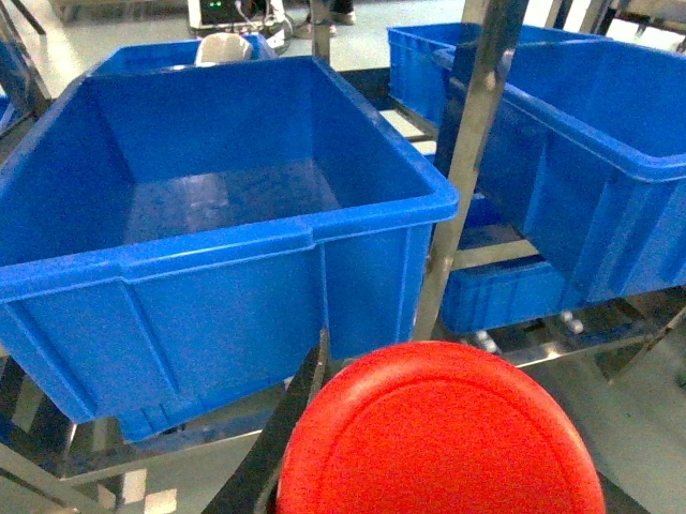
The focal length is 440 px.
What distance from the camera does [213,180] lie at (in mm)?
709

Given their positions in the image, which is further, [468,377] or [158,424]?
[158,424]

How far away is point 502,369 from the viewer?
6.3 centimetres

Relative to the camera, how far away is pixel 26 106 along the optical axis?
0.950 m

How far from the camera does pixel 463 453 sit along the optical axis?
0.058 m

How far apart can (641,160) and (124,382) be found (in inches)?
17.84

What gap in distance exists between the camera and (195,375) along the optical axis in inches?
13.80

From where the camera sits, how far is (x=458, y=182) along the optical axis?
0.466 meters

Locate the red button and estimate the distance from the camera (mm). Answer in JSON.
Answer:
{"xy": [445, 439], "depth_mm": 61}

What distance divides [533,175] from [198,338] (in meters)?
0.416

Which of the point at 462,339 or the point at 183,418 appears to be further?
the point at 462,339

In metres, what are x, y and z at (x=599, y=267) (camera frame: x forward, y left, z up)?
(0.437, -0.252, -0.002)

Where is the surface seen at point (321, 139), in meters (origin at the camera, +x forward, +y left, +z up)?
(0.681, 0.049, 0.198)

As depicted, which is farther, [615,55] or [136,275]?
[615,55]

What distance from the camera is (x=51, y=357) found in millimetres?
292

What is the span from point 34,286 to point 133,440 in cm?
63.2

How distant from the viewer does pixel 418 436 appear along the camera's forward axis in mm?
61

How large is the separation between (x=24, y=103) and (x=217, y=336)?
37.85 inches
